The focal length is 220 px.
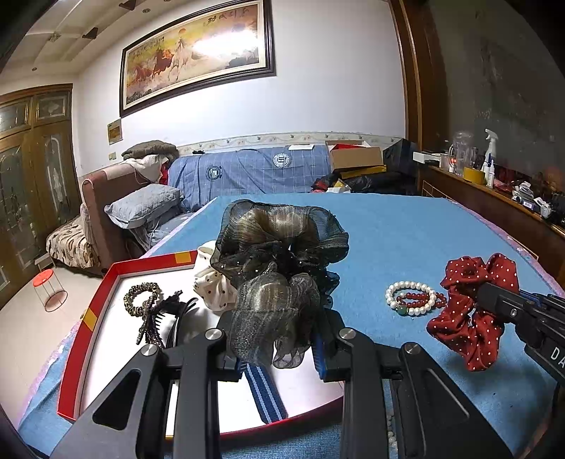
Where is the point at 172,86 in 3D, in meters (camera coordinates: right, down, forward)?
(-1.137, -1.570, 1.660)

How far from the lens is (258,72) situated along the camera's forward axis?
1.554 metres

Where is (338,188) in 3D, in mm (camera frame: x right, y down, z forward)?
(345, -282, 1243)

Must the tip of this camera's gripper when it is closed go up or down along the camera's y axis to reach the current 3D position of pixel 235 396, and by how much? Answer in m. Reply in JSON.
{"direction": "down", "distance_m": 0.102}

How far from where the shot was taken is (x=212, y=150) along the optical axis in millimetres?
1939

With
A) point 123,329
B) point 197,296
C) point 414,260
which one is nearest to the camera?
point 123,329

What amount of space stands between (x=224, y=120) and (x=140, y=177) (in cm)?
94.5

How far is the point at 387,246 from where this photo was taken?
376 mm

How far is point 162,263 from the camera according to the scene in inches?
12.03

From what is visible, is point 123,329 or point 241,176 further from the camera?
point 241,176

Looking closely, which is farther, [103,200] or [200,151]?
[200,151]

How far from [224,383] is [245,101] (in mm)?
2085

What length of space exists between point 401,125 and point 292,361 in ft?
7.040

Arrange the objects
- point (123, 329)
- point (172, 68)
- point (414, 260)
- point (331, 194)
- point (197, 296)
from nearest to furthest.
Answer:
point (123, 329), point (197, 296), point (414, 260), point (331, 194), point (172, 68)

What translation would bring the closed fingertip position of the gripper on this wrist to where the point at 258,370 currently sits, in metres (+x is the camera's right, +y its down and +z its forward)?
(-0.019, 0.083, 0.032)

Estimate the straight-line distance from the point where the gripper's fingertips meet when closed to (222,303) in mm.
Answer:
125

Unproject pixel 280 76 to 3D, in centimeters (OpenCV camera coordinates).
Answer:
(-0.3, -142.4, 156.0)

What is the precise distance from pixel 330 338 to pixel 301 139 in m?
1.946

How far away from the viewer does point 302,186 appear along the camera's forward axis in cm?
162.4

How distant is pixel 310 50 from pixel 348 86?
1.610ft

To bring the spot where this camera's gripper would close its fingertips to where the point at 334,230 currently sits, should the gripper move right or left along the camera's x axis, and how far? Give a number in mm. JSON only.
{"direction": "right", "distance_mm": 34}

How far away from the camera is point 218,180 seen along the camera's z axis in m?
1.729

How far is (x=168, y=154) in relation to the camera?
187.7cm

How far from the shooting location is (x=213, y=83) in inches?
64.56

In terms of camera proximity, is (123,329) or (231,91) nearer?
(123,329)

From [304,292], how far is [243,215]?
2.32 inches

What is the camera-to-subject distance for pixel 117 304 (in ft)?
0.748
